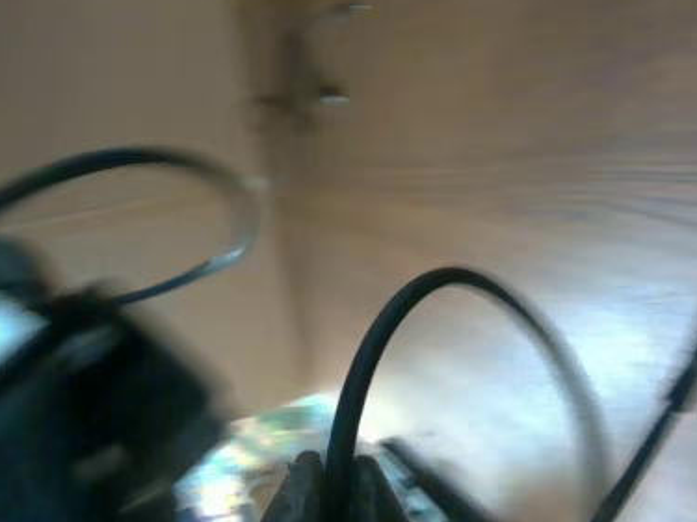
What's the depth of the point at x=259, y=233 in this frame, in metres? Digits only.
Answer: 1.028
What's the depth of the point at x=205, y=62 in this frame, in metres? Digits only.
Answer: 0.947
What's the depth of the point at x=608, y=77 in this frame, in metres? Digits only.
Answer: 0.322
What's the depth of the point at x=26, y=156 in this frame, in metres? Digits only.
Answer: 0.876
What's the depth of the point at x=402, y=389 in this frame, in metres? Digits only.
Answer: 0.691
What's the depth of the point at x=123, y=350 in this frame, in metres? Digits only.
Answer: 0.190
